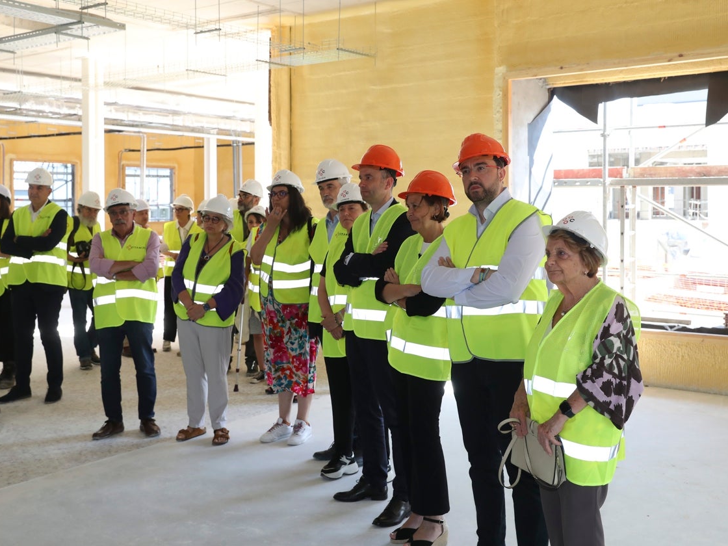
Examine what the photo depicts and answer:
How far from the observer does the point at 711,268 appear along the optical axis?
14.4m

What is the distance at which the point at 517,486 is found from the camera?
288 cm

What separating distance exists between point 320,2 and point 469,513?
5627 millimetres

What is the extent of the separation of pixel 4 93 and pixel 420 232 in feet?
34.0

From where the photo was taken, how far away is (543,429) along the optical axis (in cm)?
242

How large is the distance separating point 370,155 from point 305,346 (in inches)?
62.7

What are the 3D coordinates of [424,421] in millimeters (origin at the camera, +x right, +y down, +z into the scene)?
(266, 651, 3288)

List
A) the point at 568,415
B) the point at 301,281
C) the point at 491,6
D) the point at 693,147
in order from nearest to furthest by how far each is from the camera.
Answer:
1. the point at 568,415
2. the point at 301,281
3. the point at 491,6
4. the point at 693,147

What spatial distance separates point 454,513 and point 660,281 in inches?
418

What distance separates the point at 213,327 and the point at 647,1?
4.42 metres

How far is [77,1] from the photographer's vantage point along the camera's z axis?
21.5ft

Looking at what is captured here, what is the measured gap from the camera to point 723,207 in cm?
1507

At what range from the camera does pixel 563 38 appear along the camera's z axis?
21.7 ft

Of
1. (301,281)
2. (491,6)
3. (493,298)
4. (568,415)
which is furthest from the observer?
(491,6)

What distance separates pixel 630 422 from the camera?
5.62m

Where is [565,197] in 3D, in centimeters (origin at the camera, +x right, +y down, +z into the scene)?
(435, -162, 1622)

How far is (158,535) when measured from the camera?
361 centimetres

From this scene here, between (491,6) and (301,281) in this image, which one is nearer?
(301,281)

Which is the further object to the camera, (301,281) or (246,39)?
(246,39)

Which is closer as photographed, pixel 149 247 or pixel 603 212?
pixel 149 247

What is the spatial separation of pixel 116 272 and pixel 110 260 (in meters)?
0.10

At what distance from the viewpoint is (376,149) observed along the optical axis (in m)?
3.84

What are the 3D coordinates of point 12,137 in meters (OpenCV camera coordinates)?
(-8.68, -3.34, 18.45)
